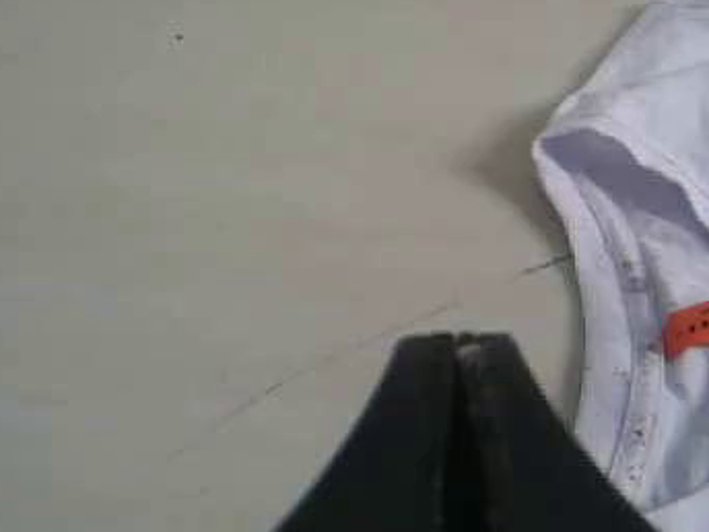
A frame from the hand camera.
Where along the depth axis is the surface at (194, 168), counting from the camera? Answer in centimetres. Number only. 44
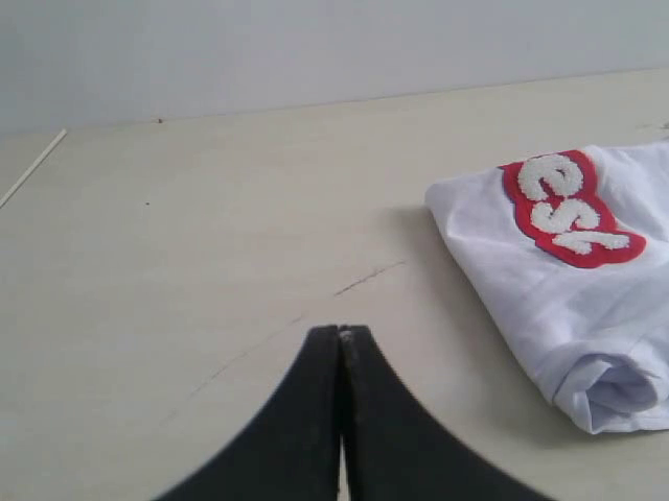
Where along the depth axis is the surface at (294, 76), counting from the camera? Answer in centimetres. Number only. 65
